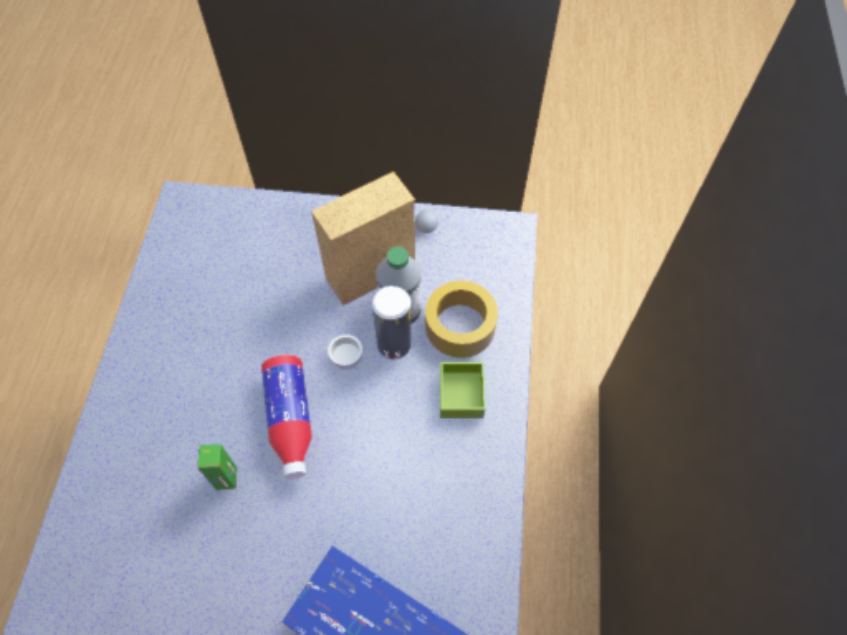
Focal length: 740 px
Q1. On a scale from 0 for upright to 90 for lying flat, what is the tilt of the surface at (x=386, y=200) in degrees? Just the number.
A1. 89

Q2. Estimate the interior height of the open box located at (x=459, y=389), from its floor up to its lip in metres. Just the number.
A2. 0.03

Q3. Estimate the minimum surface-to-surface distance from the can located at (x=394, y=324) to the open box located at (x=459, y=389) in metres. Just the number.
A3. 0.06

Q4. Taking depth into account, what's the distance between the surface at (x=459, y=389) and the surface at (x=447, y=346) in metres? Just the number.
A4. 0.07

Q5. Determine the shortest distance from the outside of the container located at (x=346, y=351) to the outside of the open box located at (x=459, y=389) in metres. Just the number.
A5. 0.12

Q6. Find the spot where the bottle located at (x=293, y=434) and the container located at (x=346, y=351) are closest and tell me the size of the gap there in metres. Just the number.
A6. 0.04

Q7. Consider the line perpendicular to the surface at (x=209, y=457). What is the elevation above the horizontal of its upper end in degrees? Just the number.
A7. 89

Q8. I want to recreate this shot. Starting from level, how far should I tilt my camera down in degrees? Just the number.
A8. 61

